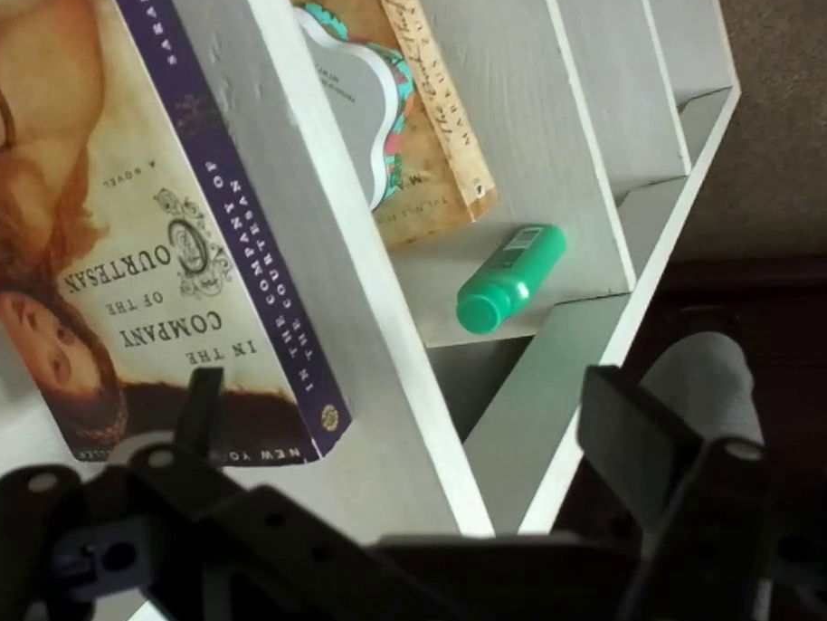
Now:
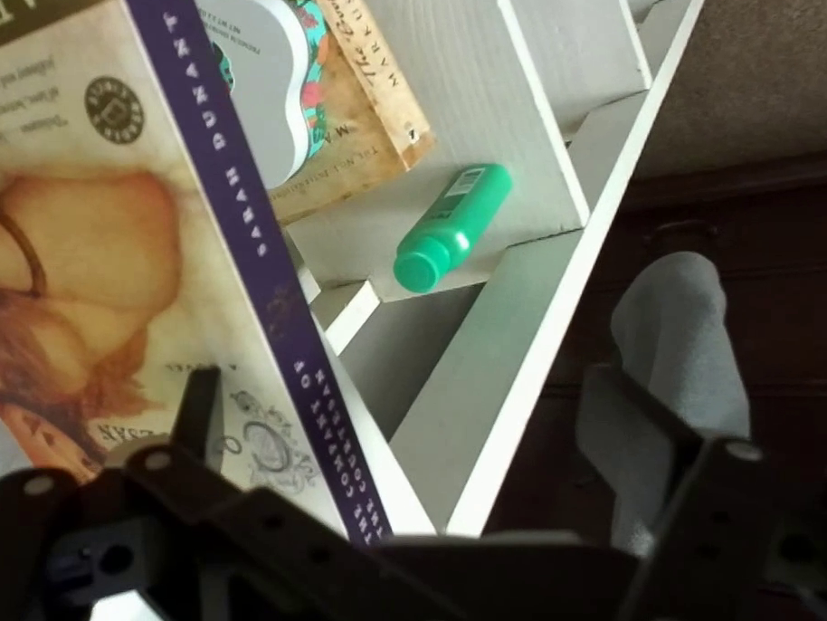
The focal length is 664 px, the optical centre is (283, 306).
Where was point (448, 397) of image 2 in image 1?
[503, 433]
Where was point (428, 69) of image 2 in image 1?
[497, 133]
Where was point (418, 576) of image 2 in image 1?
on the gripper
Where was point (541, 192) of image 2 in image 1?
[593, 255]
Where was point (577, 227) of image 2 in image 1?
[624, 291]
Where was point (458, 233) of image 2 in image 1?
[519, 282]
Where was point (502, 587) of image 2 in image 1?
on the gripper
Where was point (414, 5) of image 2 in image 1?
[491, 75]
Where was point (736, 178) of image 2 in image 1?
[758, 271]
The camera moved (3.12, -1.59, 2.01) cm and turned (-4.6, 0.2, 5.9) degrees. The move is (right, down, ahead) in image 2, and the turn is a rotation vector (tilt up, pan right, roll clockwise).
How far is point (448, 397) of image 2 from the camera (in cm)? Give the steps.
In image 1: (503, 433)
Lens distortion: small
With the camera's turn undone = (503, 433) rotated by (4.6, -0.2, -5.9) degrees = (507, 356)
Disparity in x = 507 − 448 = 59 px
Pixels from centre = 507 − 283 = 224 px
Depth = (focal length × move right − pixels from centre × move ahead) / disparity = (664 × 3.12 − 224 × 2.01) / 59 = (2071.68 − 450.24) / 59 = 1621.44 / 59 = 27.5 cm
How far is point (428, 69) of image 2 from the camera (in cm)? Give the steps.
In image 1: (497, 133)
Lens distortion: small
With the camera's turn undone = (497, 133) rotated by (4.6, -0.2, -5.9) degrees = (478, 53)
Disparity in x = 478 − 428 = 50 px
Pixels from centre = 478 − 283 = 195 px
Depth = (focal length × move right − pixels from centre × move ahead) / disparity = (664 × 3.12 − 195 × 2.01) / 50 = (2071.68 − 391.95) / 50 = 1679.73 / 50 = 33.6 cm
